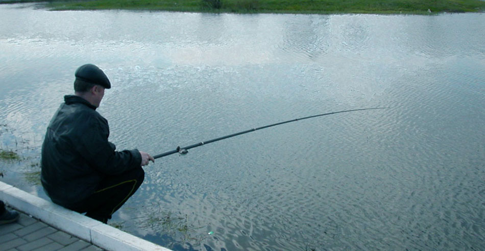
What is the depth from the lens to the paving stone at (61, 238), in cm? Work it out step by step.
Opposite edges: (47, 236), (76, 240)
Physical size parallel to the image plane ≈ 23.7 cm
Apparent size = √((76 − 47)² + (240 − 236)²) = 29 px
Focal length ≈ 480 px
Distance from the camera = focal length × physical size ÷ apparent size = 480 × 23.7 ÷ 29 = 392.3 cm
